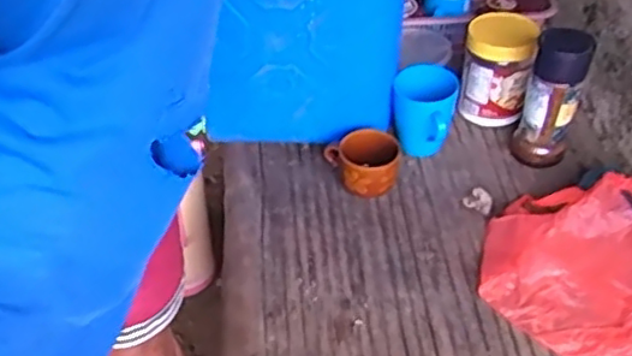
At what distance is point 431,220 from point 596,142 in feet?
1.040

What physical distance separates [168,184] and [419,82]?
749 mm

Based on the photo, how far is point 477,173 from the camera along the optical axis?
3.418 feet

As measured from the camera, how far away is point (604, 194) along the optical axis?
905 millimetres

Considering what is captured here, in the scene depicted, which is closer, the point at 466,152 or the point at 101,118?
the point at 101,118

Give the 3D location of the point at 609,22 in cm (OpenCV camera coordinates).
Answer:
(41.7, -22.0, 109.0)

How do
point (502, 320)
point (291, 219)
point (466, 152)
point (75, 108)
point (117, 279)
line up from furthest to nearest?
point (466, 152) → point (291, 219) → point (502, 320) → point (117, 279) → point (75, 108)

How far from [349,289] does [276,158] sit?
25.8 cm

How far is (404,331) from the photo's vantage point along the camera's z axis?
84.4cm

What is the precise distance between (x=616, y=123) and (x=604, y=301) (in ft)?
1.077

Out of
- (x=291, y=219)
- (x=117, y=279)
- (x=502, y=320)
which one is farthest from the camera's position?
(x=291, y=219)

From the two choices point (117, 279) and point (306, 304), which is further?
point (306, 304)

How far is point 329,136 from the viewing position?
102.3cm

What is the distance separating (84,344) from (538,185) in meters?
0.774

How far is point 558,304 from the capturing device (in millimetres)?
858

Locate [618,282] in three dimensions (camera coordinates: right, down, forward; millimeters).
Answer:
(347, 122, 861)

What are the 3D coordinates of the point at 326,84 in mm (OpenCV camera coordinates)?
(11, -123, 967)

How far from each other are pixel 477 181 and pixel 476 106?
0.133m

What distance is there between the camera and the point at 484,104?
1096 mm

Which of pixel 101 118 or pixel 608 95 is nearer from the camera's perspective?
pixel 101 118

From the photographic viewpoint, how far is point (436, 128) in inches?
39.82

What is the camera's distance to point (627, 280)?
85.8 cm

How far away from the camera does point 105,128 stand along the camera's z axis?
0.308 m
